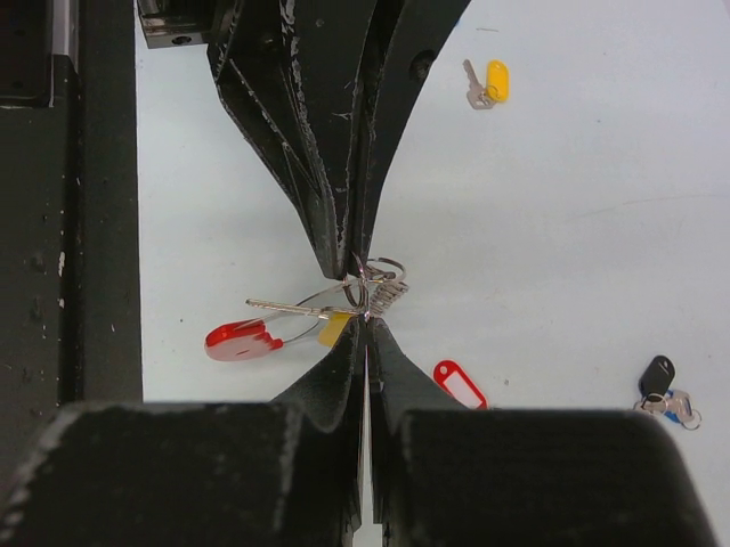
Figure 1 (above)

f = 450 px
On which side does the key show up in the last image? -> right
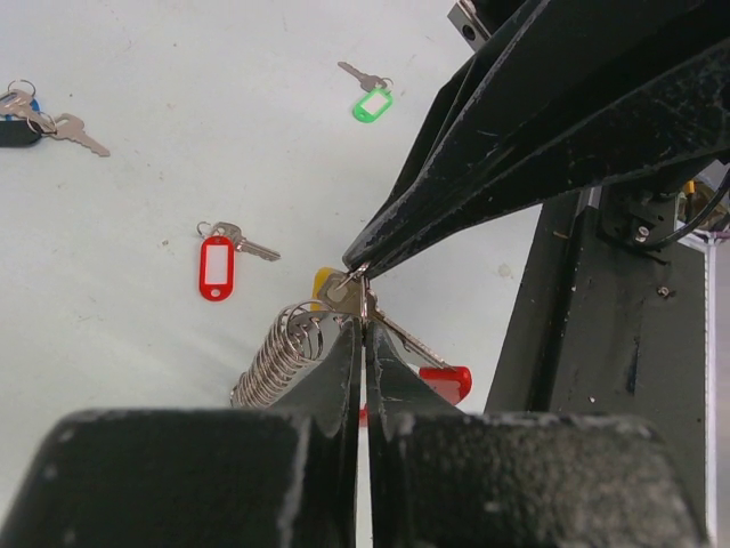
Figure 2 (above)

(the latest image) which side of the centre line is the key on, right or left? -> left
